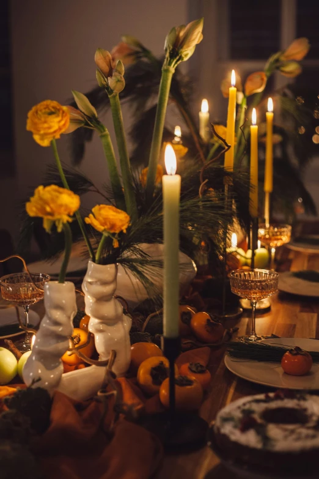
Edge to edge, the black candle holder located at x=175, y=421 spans 0.08 m.
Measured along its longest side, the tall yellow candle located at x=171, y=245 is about 0.27 m.
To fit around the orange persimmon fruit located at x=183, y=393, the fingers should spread 0.07 m.
